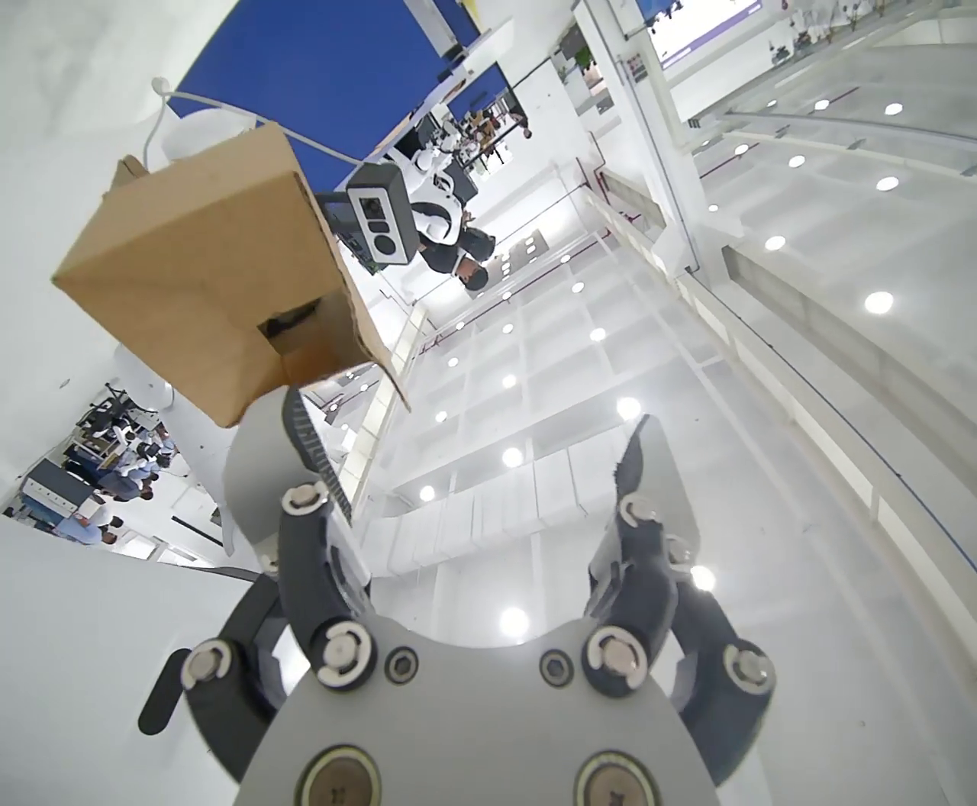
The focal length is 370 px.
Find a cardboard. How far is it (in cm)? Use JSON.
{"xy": [198, 250], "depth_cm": 11.3}
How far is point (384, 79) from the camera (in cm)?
78.9
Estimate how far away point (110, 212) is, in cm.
12.4
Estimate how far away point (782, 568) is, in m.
4.167
